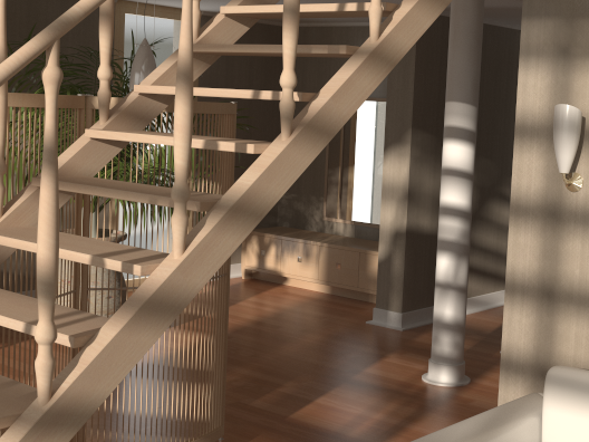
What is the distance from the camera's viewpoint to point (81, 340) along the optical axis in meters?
2.72

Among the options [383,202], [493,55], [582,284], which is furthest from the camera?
[493,55]

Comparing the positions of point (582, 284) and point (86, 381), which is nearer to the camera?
point (86, 381)

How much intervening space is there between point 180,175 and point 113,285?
3.92 m

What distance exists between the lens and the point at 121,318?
2752 millimetres

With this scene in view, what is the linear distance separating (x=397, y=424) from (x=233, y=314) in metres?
2.78

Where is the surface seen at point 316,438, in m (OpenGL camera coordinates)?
(0.11, -1.08, -4.99)

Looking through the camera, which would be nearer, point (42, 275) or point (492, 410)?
point (42, 275)

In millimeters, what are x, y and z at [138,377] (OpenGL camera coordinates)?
(-903, -917, -5980)

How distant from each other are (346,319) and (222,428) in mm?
3106

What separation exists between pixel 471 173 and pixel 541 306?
6.22ft

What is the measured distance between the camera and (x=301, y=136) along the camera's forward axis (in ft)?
10.3

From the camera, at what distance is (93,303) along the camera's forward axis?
6528 mm

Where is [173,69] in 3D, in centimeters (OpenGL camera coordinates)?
(-47, 59, -394)

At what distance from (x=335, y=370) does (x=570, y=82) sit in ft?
9.53

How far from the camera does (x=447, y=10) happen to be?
7.28 metres

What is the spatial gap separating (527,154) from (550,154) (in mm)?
112

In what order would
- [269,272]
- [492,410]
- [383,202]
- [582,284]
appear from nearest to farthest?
[492,410] → [582,284] → [383,202] → [269,272]

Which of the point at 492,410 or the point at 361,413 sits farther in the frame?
the point at 361,413

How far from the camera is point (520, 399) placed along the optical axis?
373 cm

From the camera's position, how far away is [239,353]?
21.7 ft

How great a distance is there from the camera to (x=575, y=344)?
3983 millimetres

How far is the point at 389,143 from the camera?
7.40m
